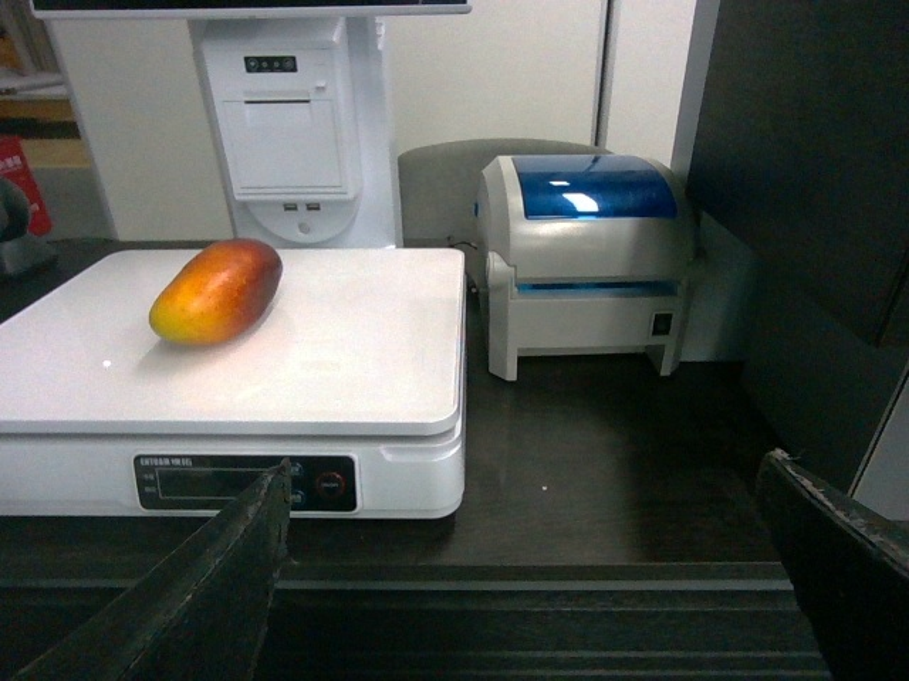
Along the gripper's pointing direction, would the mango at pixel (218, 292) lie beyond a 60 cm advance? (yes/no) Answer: No.
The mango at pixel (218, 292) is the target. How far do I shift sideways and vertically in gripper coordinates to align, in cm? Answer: Shift 17.7 cm to the left and 8.6 cm down.
